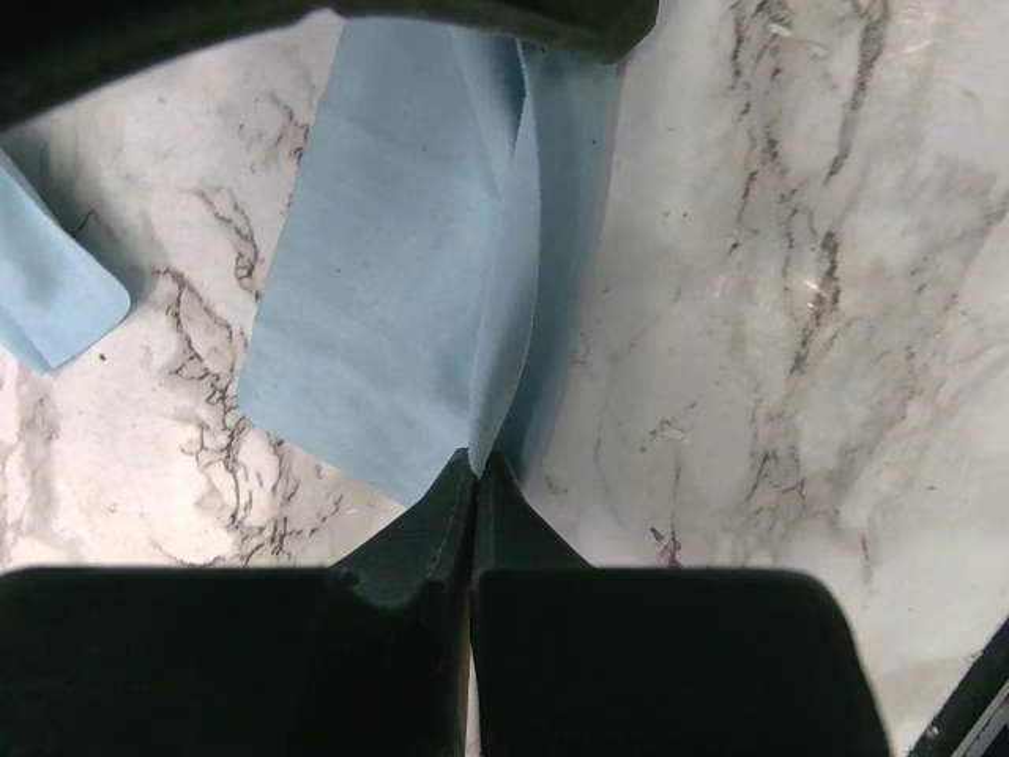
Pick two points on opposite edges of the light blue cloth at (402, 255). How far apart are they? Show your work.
Physical size ~ 7.5 cm
Endpoints: (288, 225), (577, 303)
Size in pixels = sqrt((577 - 288)**2 + (303 - 225)**2) = 299 px
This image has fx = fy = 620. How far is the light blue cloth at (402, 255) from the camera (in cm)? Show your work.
Distance = focal length * physical size / size in pixels = 620 * 7.5 / 299 = 15.6 cm
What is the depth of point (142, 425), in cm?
18.5
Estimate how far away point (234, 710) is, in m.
0.03
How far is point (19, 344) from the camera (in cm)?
18.2
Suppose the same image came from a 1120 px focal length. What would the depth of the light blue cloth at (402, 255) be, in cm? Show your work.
Distance = focal length * physical size / size in pixels = 1120 * 7.5 / 299 = 28.1 cm
